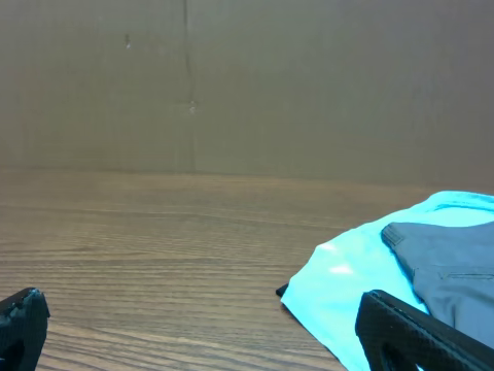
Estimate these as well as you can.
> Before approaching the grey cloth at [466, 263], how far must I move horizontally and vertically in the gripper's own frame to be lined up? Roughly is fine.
0.28 m right and 0.15 m down
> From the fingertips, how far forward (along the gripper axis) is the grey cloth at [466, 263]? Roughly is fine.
0.21 m
